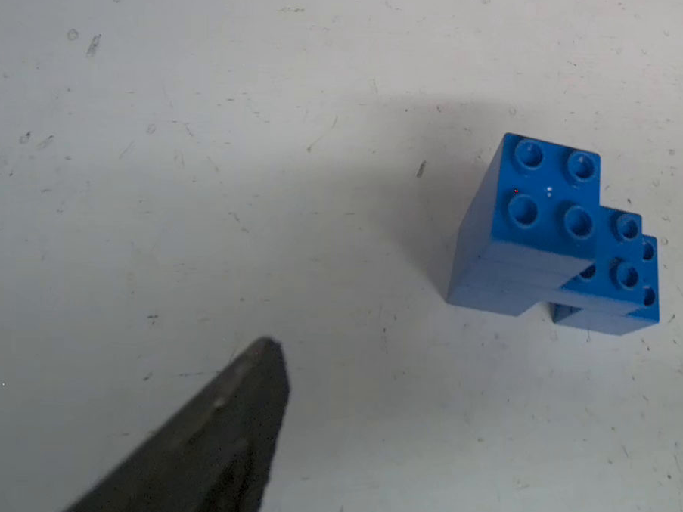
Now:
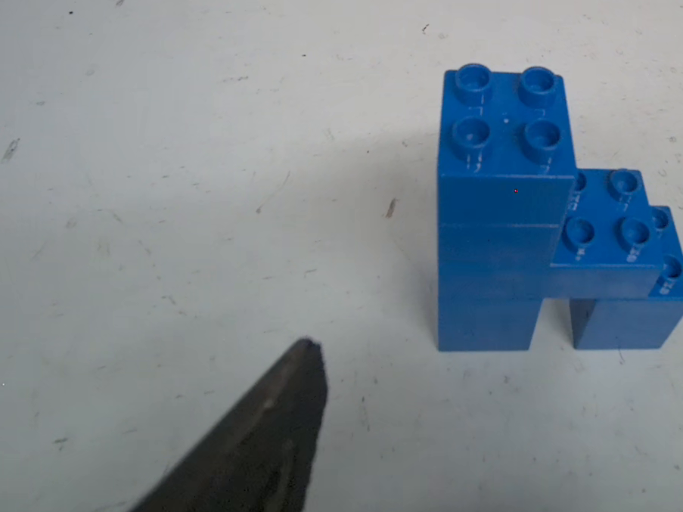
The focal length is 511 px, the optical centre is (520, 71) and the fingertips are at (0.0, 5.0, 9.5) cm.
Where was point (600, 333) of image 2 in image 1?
[577, 320]
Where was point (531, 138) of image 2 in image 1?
[568, 224]
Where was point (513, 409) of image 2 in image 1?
[498, 360]
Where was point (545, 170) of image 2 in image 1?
[575, 252]
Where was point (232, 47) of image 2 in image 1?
out of view
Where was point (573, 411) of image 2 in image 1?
[544, 371]
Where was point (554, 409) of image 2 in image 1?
[529, 366]
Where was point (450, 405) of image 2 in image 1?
[450, 347]
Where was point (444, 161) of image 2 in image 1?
[498, 229]
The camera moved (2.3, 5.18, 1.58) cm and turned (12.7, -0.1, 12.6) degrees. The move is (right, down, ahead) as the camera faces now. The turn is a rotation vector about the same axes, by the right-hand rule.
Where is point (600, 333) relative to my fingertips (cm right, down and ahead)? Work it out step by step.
Same point in image 1: (577, 320)
Lens distortion: small
Corrected for the turn = (577, 320) rotated by (-12.7, 0.1, -12.6) degrees = (661, 456)
Parallax in y = 456 - 333 = 123 px
Pixels from centre = 456 - 71 = 385 px
Depth = (focal length * move down - pixels from centre * move ahead) / parallax = (511 * 5.18 - 385 * 1.58) / 123 = (2646.98 - 608.3) / 123 = 2038.68 / 123 = 16.6 cm
Right of the camera: about 2.6 cm
Down from the camera: about 8.0 cm
Offset = (right, down, depth) - fingertips = (2.6, 8.0, 16.6) - (0.0, 5.0, 9.5) = (2.6, 3.0, 7.1) cm
If I closed now, would that point be between the fingertips? no
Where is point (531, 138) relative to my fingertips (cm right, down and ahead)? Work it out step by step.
Same point in image 1: (568, 224)
Lens distortion: small
Corrected for the turn = (568, 224) rotated by (-12.7, 0.1, -12.6) degrees = (622, 341)
Parallax in y = 341 - 138 = 203 px
Pixels from centre = 341 - 71 = 270 px
Depth = (focal length * move down - pixels from centre * move ahead) / parallax = (511 * 5.18 - 270 * 1.58) / 203 = (2646.98 - 426.6) / 203 = 2220.38 / 203 = 10.9 cm
Right of the camera = (x - centre x) * depth / focal length = (531 - 520) * 10.9 / 511 = 0.2 cm
Down from the camera = (y - centre y) * depth / focal length = (138 - 71) * 10.9 / 511 = 1.4 cm
Offset = (right, down, depth) - fingertips = (0.2, 1.4, 10.9) - (0.0, 5.0, 9.5) = (0.2, -3.6, 1.4) cm
If I closed now, would that point be between the fingertips? no
